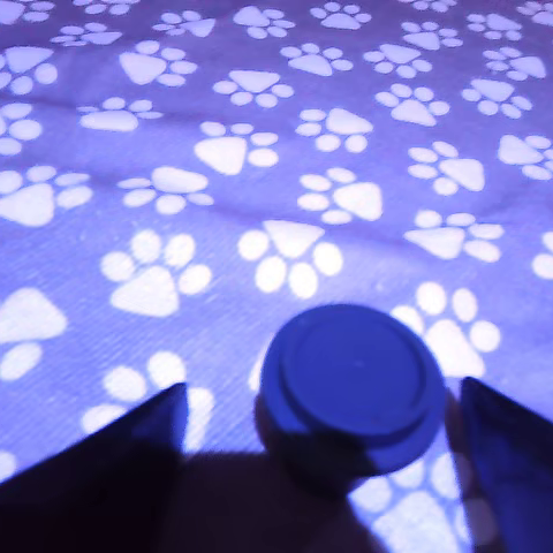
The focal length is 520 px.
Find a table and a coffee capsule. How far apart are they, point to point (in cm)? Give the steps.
Table: at (274, 172), depth ≈ 19.6 cm
Coffee capsule: at (350, 385), depth ≈ 9.7 cm
Offset in the image plane ≈ 6.4 cm
Depth offset = 19.6 - 9.7 = 9.9 cm
Distance = sqrt(offset in the image plane^2 + depth offset^2) = sqrt(6.4^2 + 9.9^2) = 11.8 cm
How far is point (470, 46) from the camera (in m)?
0.278
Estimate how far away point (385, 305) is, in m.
0.158
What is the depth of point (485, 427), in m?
0.110
